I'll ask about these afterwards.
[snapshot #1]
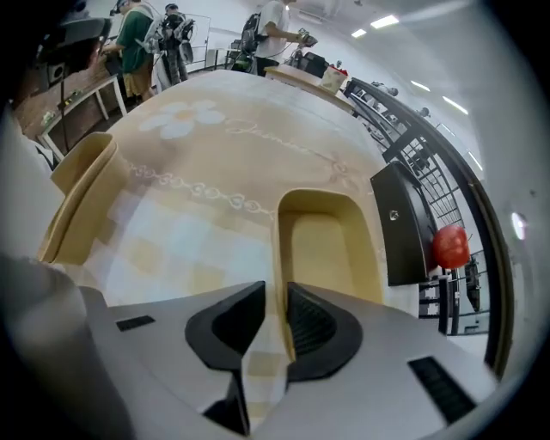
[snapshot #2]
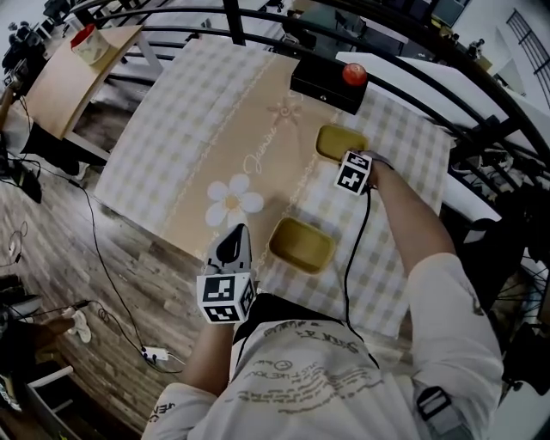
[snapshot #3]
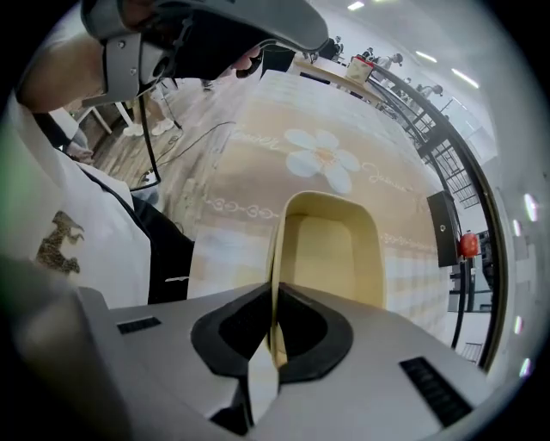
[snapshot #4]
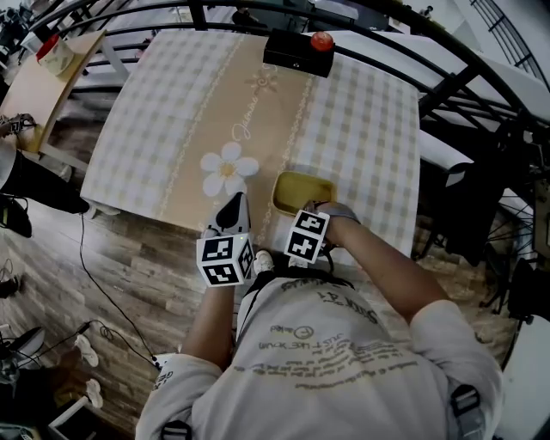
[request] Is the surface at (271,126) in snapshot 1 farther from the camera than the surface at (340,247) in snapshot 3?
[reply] Yep
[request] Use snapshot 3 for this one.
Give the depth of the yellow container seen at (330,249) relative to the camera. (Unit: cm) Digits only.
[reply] 14.9
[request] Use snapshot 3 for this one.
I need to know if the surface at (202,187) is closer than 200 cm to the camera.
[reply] Yep
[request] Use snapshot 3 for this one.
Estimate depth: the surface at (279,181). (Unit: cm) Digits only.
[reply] 20.6
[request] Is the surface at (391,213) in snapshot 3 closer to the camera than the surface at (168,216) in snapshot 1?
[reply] Nope
